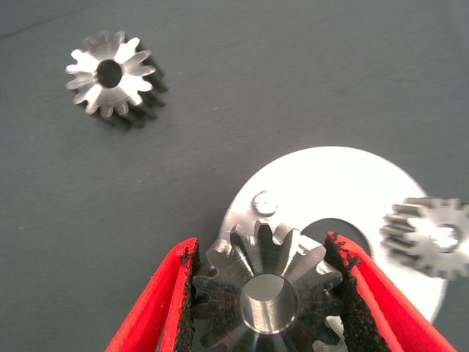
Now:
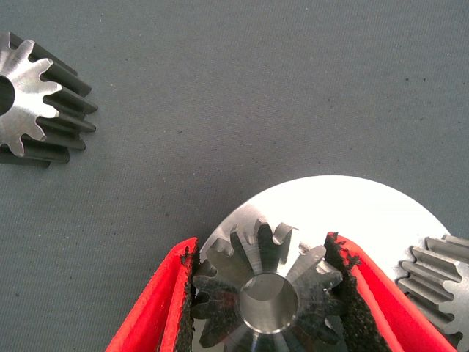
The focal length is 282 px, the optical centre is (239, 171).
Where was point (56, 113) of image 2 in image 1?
[149, 88]
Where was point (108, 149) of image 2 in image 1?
[173, 120]
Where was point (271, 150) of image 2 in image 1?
[293, 127]
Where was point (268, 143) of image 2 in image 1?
[291, 121]
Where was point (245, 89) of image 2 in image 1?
[277, 81]
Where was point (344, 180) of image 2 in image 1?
[347, 150]
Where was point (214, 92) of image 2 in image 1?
[253, 82]
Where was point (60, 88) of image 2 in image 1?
[152, 72]
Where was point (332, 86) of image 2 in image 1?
[342, 82]
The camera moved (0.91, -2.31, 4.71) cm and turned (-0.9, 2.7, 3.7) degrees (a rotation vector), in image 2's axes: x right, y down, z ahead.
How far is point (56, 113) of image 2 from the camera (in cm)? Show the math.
Same point in image 1: (149, 88)
Lens distortion: small
Corrected for the turn = (149, 88) rotated by (0.9, -2.7, -3.7) degrees = (128, 88)
Shift in x = 128 - 56 = 72 px
Pixels from centre = 128 - 239 = -111 px
Depth = (focal length · move right - pixels from centre · move ahead) / shift = (282 · 0.91 - (-111) · 4.71) / 72 = (256.62 - (-522.81)) / 72 = 779.43 / 72 = 10.8 cm
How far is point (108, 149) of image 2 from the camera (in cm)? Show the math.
Same point in image 1: (173, 120)
Lens distortion: small
Corrected for the turn = (173, 120) rotated by (0.9, -2.7, -3.7) degrees = (155, 120)
Shift in x = 155 - 108 = 47 px
Pixels from centre = 155 - 239 = -84 px
Depth = (focal length · move right - pixels from centre · move ahead) / shift = (282 · 0.91 - (-84) · 4.71) / 47 = (256.62 - (-395.64)) / 47 = 652.26 / 47 = 13.9 cm
